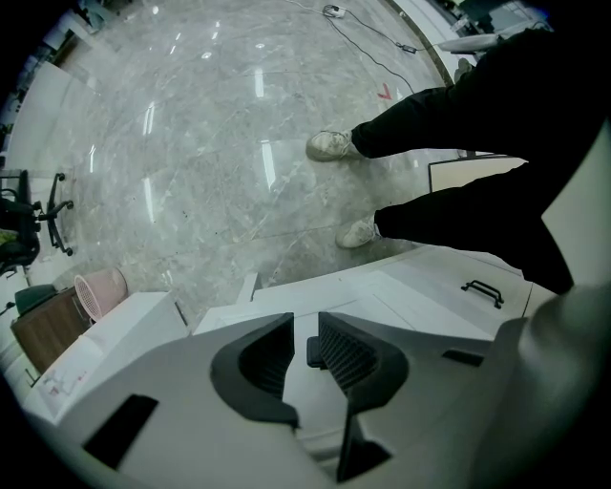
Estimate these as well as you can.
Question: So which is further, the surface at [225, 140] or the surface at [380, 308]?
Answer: surface at [225, 140]

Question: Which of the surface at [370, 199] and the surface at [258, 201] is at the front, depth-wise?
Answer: surface at [258, 201]

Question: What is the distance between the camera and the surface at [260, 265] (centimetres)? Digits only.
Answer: 63.5

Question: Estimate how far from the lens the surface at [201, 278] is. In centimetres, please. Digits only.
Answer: 59.4

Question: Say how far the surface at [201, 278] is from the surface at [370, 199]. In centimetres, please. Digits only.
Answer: 91.0

